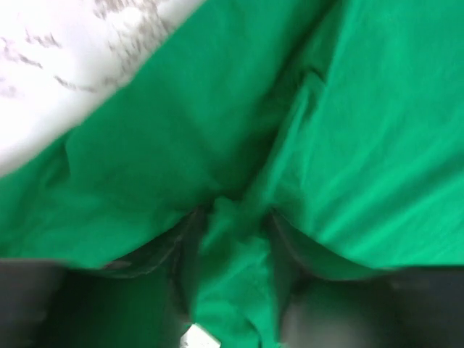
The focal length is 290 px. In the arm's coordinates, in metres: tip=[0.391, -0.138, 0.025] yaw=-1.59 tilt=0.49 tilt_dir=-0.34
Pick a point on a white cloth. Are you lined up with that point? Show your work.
White cloth: pixel (69, 51)
Spot straight below the gripper: (232, 210)
Offset right in the image ≈ -0.066 m
Offset up in the image ≈ 0.078 m
Image right, in the arm's axes = (cos(yaw), sin(yaw)) = (cos(-1.59), sin(-1.59)) = (-0.019, -1.000)
Image up, in the arm's axes = (-sin(yaw), cos(yaw)) = (1.000, -0.019)
Move = offset right × image right + offset up × image up = -0.066 × (-0.019, -1.000) + 0.078 × (1.000, -0.019) = (0.079, 0.065) m
Target = tip + move = (0.391, -0.138) + (0.079, 0.065) = (0.470, -0.073) m
Length of the move = √(0.079² + 0.065²) = 0.102 m
Lined up (within 0.02 m)? 0.102 ≥ 0.02, so no
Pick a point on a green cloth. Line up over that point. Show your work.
Green cloth: pixel (317, 110)
Spot straight below the gripper: (232, 210)
Offset right in the image ≈ 0.042 m
Offset up in the image ≈ 0.050 m
Image right, in the arm's axes = (cos(yaw), sin(yaw)) = (cos(-1.59), sin(-1.59)) = (-0.019, -1.000)
Image up, in the arm's axes = (-sin(yaw), cos(yaw)) = (1.000, -0.019)
Move = offset right × image right + offset up × image up = 0.042 × (-0.019, -1.000) + 0.050 × (1.000, -0.019) = (0.049, -0.043) m
Target = tip + move = (0.391, -0.138) + (0.049, -0.043) = (0.440, -0.181) m
Length of the move = √(0.049² + (-0.043)²) = 0.065 m
Lined up before the move (within 0.02 m)? 0.065 ≥ 0.02, so no
